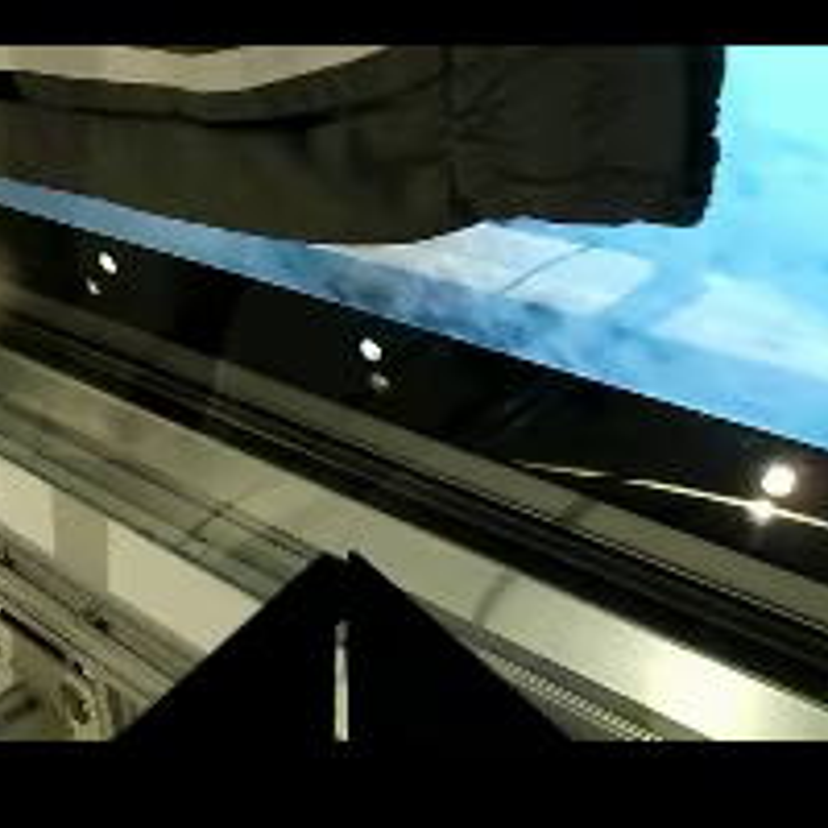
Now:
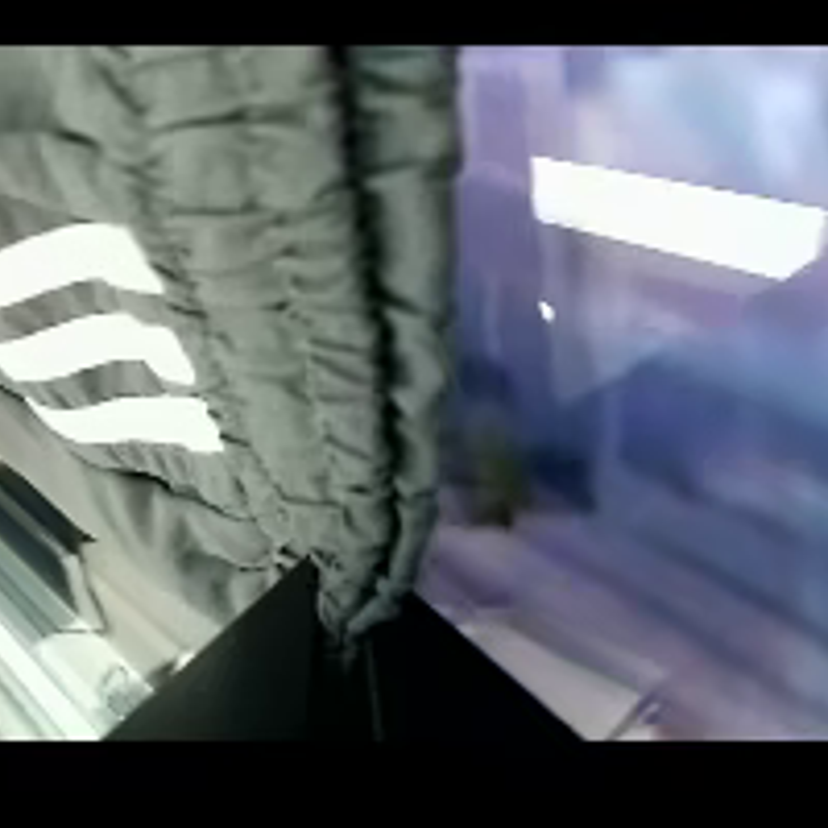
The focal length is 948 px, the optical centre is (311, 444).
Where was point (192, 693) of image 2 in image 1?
on the gripper
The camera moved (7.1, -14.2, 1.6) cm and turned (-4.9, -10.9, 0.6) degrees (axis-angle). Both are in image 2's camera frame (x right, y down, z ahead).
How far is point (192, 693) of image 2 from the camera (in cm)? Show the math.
Match in image 1: it moves with the camera, so can't triangulate
Estimated depth: about 13.1 cm
